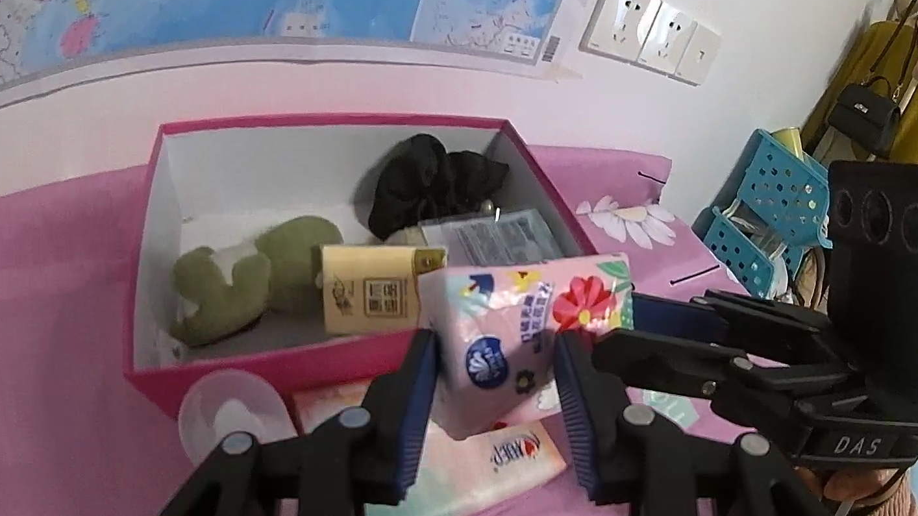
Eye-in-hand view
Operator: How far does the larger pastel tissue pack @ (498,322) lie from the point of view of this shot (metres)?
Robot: 0.11 m
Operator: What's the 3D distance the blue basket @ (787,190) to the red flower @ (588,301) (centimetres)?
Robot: 81 cm
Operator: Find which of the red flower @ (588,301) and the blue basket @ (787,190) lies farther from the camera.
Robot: the blue basket
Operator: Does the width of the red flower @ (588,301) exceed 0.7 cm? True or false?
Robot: true
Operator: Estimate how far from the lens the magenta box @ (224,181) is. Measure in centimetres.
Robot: 25 cm
